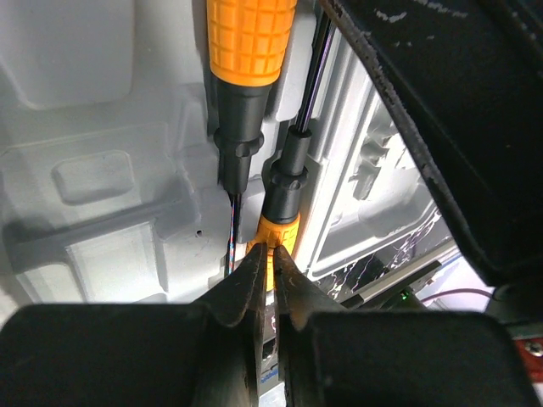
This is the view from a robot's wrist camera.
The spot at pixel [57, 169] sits 0.088 metres from the camera.
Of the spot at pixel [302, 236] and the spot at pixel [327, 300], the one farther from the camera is the spot at pixel [302, 236].
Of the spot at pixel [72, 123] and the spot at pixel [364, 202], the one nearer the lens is the spot at pixel [72, 123].
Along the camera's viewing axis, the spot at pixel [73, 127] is 0.084 metres out.
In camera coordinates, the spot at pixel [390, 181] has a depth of 0.216 metres.
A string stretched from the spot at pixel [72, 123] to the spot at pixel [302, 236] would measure 0.105 metres.
